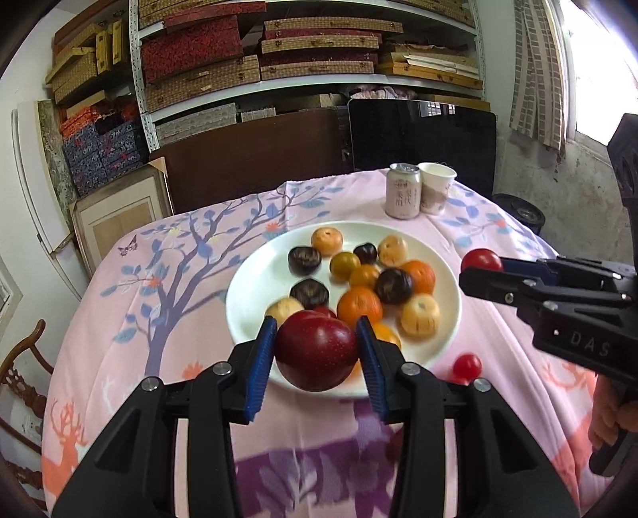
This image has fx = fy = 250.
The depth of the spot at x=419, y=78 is 92.6 centimetres.
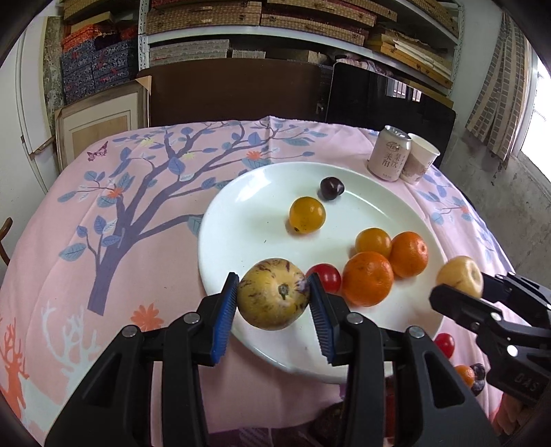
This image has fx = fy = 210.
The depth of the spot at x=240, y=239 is 20.2 centimetres.
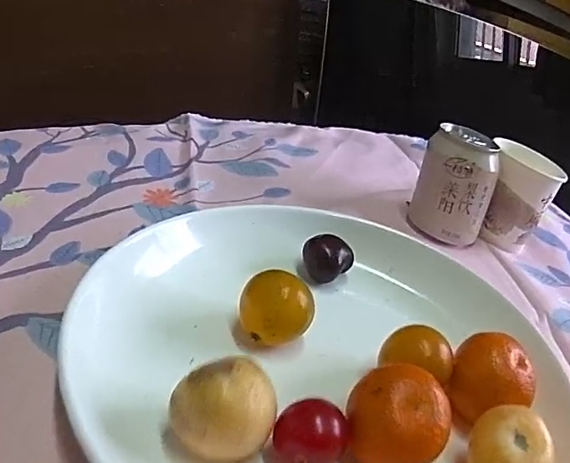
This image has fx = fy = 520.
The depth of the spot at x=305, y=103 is 115.4 centimetres.
